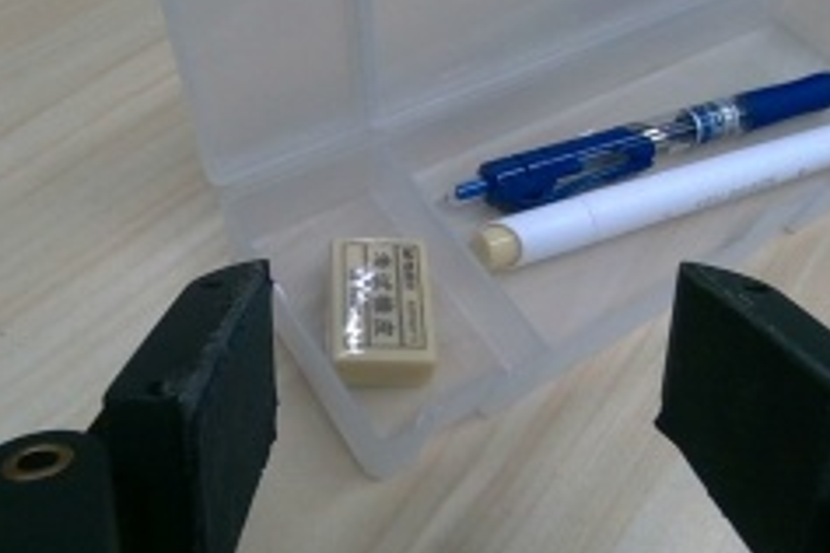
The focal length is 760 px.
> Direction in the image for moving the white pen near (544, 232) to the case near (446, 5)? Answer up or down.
up
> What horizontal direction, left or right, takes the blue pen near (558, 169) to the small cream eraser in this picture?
left
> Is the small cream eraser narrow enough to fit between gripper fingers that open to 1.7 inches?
Yes
